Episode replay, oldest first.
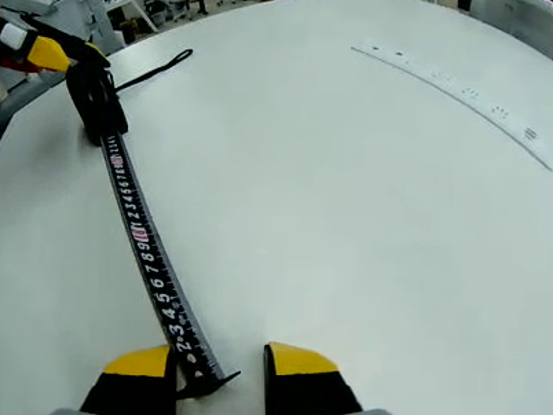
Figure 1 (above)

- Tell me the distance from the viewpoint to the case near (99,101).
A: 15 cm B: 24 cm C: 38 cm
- B: 24 cm
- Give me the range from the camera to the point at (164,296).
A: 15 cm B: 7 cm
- A: 15 cm
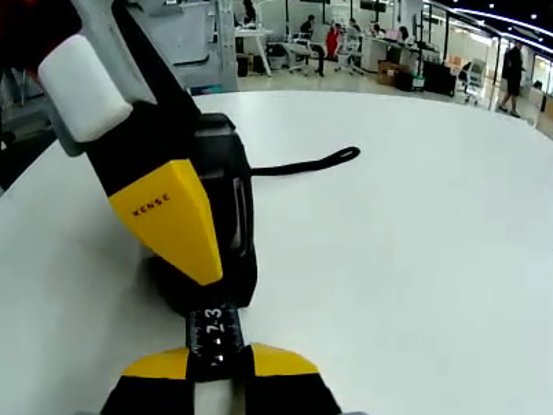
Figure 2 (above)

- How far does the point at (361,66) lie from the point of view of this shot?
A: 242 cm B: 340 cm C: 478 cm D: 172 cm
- C: 478 cm
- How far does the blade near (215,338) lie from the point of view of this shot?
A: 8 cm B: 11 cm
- B: 11 cm
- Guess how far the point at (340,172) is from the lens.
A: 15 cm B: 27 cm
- B: 27 cm
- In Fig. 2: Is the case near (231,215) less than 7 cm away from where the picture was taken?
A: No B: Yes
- A: No
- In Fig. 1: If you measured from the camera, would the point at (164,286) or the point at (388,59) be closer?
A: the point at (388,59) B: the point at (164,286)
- B: the point at (164,286)
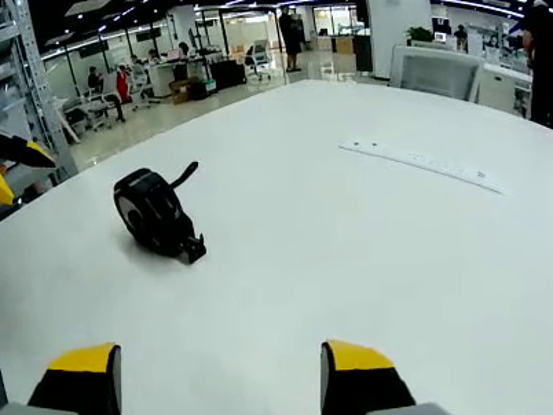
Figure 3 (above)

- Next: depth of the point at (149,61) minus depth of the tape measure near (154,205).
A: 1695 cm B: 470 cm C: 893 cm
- B: 470 cm
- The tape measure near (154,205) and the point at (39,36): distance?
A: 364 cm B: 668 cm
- B: 668 cm
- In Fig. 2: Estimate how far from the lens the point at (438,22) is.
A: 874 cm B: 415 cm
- B: 415 cm
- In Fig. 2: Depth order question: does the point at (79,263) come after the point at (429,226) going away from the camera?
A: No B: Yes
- A: No
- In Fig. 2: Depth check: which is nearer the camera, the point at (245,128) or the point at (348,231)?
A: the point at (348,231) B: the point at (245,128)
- A: the point at (348,231)
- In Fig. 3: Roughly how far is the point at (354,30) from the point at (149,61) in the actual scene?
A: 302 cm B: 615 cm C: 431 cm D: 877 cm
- C: 431 cm
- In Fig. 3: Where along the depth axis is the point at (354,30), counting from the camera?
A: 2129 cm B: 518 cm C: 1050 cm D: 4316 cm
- B: 518 cm
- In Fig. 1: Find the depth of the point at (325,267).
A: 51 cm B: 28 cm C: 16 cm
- C: 16 cm
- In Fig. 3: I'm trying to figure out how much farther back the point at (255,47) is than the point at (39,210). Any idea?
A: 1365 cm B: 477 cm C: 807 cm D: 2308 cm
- B: 477 cm
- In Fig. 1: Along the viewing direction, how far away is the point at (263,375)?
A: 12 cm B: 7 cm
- A: 12 cm
